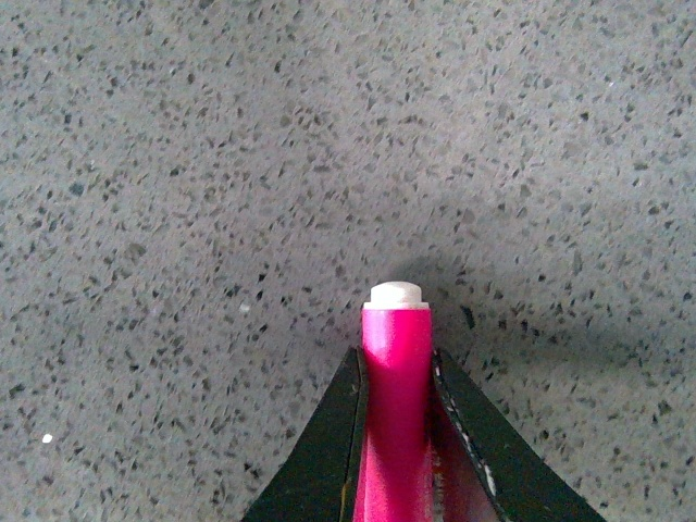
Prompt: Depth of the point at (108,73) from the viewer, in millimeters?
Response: 115

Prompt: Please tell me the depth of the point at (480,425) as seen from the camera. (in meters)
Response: 0.072

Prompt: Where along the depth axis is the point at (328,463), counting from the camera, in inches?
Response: 2.5

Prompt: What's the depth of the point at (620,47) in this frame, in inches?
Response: 4.2

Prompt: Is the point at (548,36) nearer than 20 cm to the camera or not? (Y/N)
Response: Y

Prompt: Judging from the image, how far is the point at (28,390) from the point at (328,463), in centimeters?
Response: 9.0

